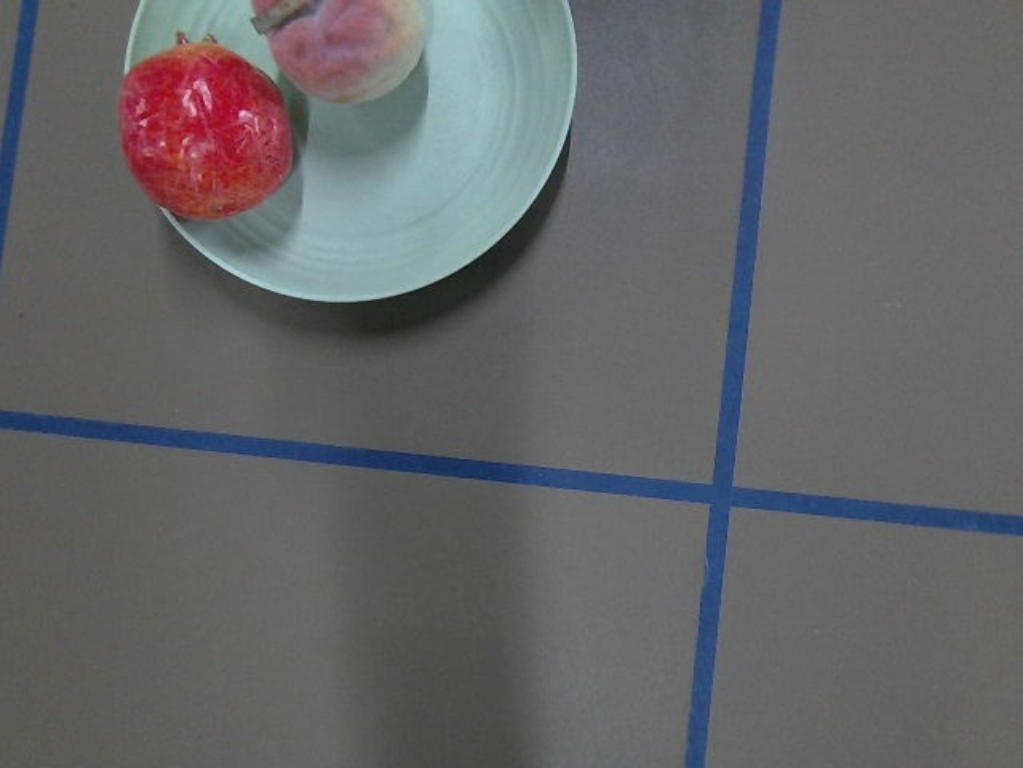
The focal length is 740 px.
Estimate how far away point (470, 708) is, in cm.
38.6
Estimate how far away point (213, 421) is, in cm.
39.7
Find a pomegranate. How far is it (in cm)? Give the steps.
Pixel: (203, 116)
Opposite edges: (135, 178), (271, 80)
Apparent size = √((271 − 135)² + (178 − 80)²) = 168 px
True size ≈ 7.8 cm
Distance from the camera = focal length × true size ÷ apparent size = 740 × 7.8 ÷ 168 = 34.4 cm
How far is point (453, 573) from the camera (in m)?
0.388
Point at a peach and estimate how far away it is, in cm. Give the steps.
Pixel: (342, 48)
Opposite edges: (270, 51), (421, 51)
Apparent size = 421 − 270 = 151 px
True size ≈ 6.9 cm
Distance from the camera = focal length × true size ÷ apparent size = 740 × 6.9 ÷ 151 = 33.8 cm
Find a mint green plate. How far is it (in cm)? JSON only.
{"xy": [409, 180], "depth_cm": 38.8}
